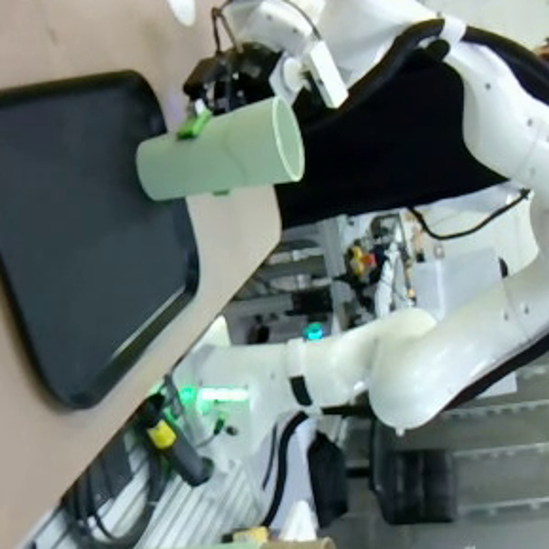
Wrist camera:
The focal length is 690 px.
Question: The pale green cup @ [252, 144]: how long?
(a) 326 mm
(b) 620 mm
(c) 171 mm
(d) 90 mm
Answer: c

Question: Checking: how far is the pale green cup @ [252, 144] from my camera right now?
(a) 642 mm
(b) 1330 mm
(c) 149 mm
(d) 310 mm
Answer: a

Question: If I'm looking through this camera, how far away is the black tray?
(a) 1372 mm
(b) 613 mm
(c) 917 mm
Answer: b

Question: I need the width of the pale green cup @ [252, 144].
(a) 127 mm
(b) 77 mm
(c) 46 mm
(d) 211 mm
Answer: b

